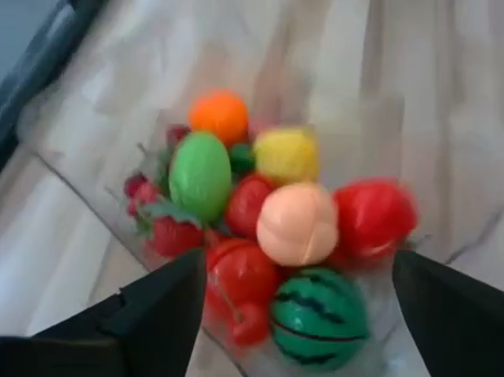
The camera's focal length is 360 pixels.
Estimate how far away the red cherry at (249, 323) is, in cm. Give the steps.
Actual span ≈ 2.5 cm
Endpoints: (249, 303), (249, 346)
Span in pixels = 346 − 303 = 43 px
Distance from the camera = focal length × actual span ÷ span in pixels = 360 × 2.5 ÷ 43 = 20.9 cm
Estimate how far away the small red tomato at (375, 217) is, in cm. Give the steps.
Actual span ≈ 5.3 cm
Endpoints: (374, 178), (378, 257)
Span in pixels = √((378 − 374)² + (257 − 178)²) = 79 px
Distance from the camera = focal length × actual span ÷ span in pixels = 360 × 5.3 ÷ 79 = 24.2 cm
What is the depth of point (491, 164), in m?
0.302
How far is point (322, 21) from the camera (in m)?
0.399
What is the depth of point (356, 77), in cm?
35.7
